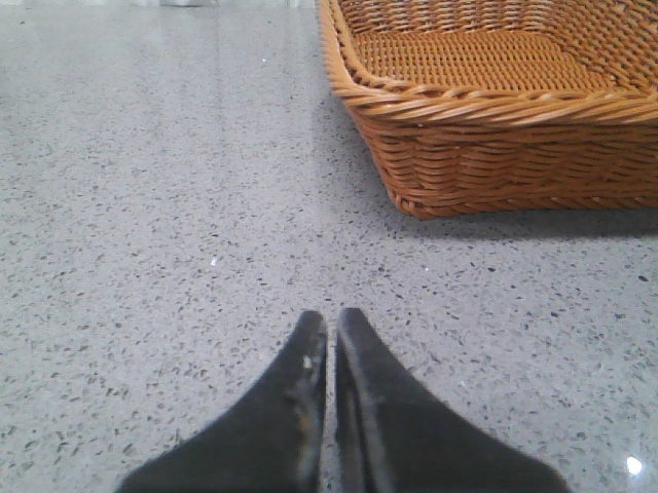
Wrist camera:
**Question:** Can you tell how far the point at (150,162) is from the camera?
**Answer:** about 285 mm

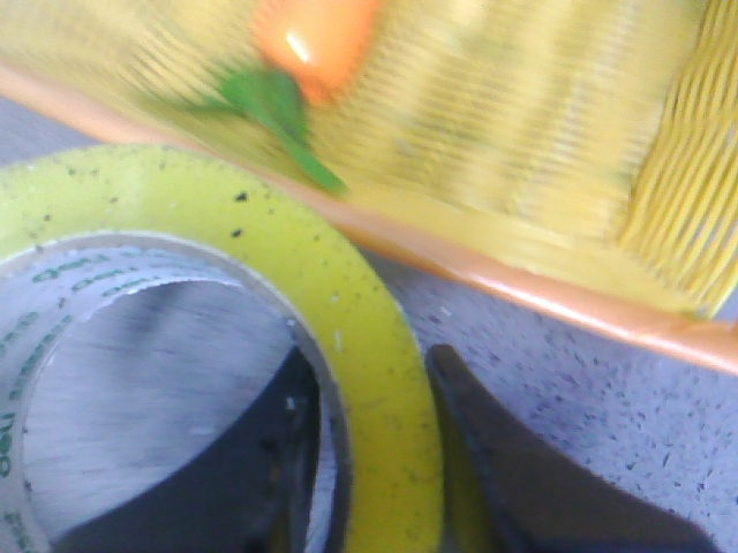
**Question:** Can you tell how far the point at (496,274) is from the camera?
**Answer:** about 162 mm

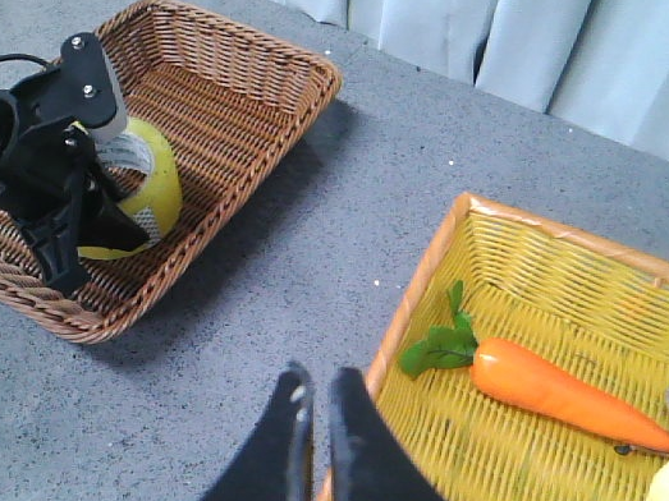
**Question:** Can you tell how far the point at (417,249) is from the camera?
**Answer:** about 542 mm

